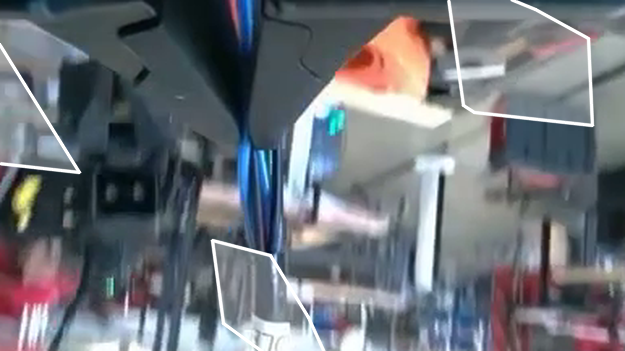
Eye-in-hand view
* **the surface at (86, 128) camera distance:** 33.9 cm.
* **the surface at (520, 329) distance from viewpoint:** 402.4 cm.
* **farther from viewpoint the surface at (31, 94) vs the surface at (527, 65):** The surface at (527, 65).
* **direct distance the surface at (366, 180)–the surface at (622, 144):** 176.8 cm.
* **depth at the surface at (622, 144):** 337.3 cm.
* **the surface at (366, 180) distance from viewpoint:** 425.6 cm.
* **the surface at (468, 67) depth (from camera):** 57.5 cm.
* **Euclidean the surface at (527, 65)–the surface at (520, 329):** 393.4 cm.
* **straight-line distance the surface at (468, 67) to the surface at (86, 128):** 40.1 cm.
